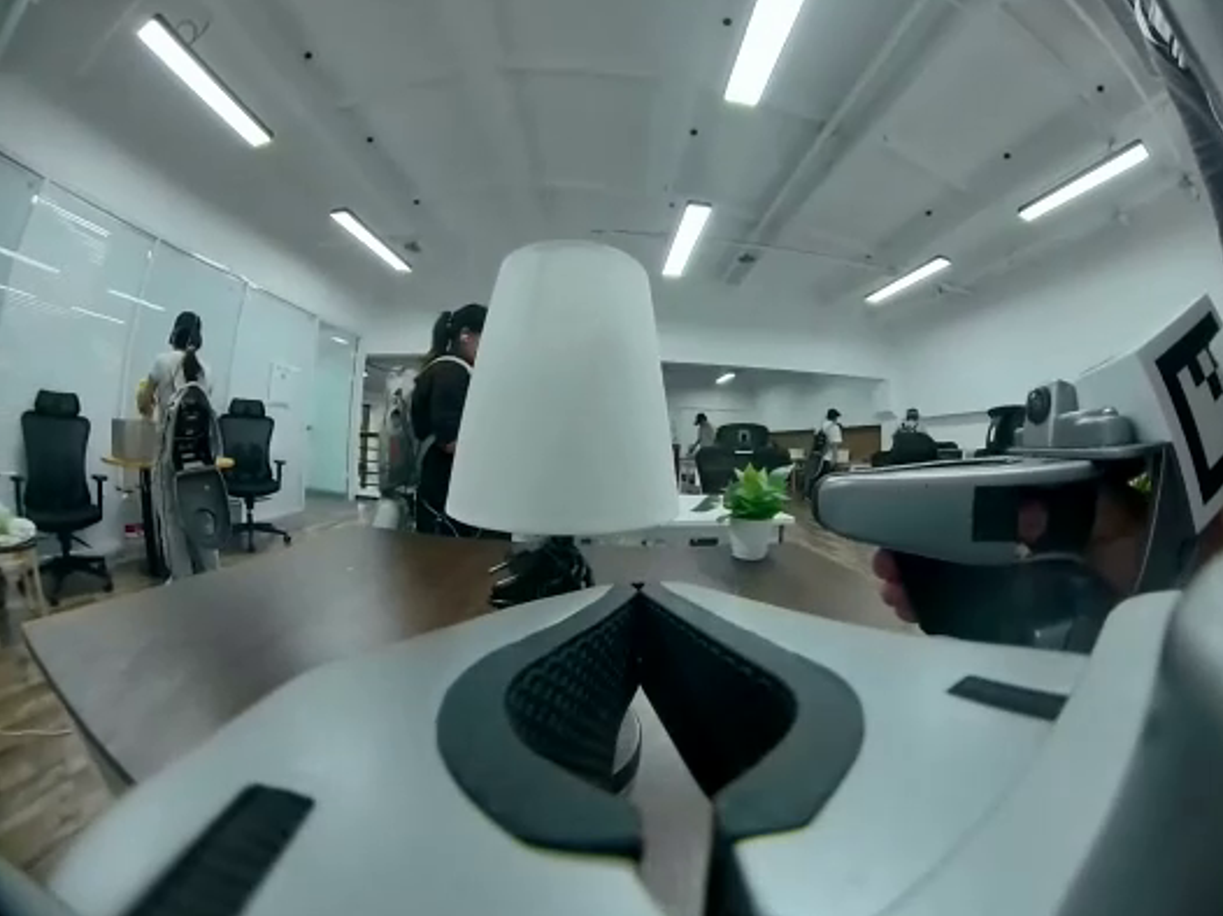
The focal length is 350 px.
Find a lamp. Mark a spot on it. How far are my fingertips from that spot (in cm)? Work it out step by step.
Where the fingertips would meet: at (650, 581), depth ≈ 11.0 cm
Lamp: at (566, 398), depth ≈ 19.6 cm
Ahead = object depth - fingertip depth = 19.6 - 11.0 = 8.6 cm
Right of the fingertips ≈ -4.2 cm
Down from the fingertips ≈ -6.6 cm
Distance = sqrt(ahead^2 + right^2 + down^2) = sqrt(8.6^2 + (-4.2)^2 + (-6.6)^2) = 11.6 cm
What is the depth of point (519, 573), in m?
0.239
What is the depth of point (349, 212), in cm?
222.4
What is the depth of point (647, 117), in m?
2.315
